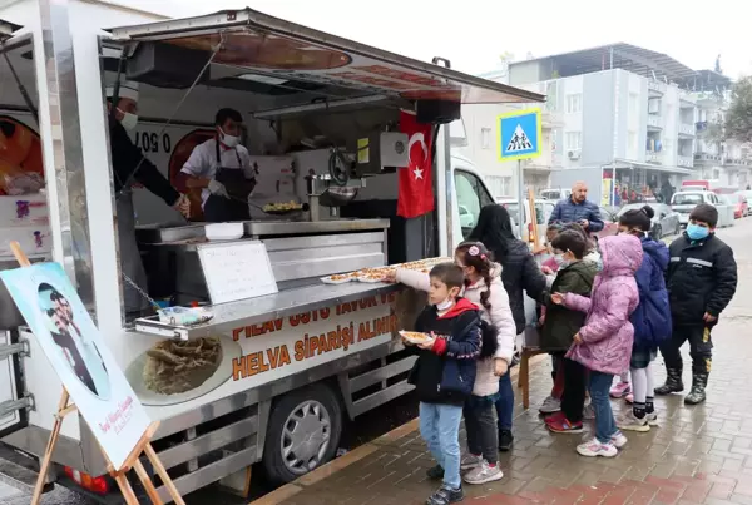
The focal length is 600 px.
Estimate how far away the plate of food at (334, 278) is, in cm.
421.3
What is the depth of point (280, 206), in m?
5.371
